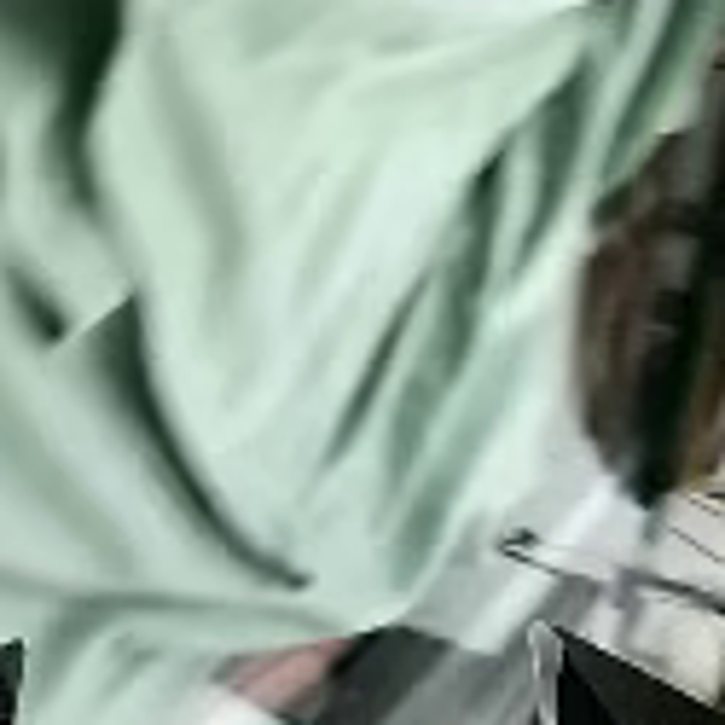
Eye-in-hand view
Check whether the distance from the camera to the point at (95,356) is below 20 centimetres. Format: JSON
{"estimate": false}
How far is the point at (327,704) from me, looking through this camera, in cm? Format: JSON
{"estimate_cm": 58.1}
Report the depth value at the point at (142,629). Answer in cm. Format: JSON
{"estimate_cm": 38.4}
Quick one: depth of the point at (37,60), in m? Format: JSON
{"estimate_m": 0.276}
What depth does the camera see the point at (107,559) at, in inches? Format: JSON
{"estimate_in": 13.9}
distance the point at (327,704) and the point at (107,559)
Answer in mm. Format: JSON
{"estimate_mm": 253}
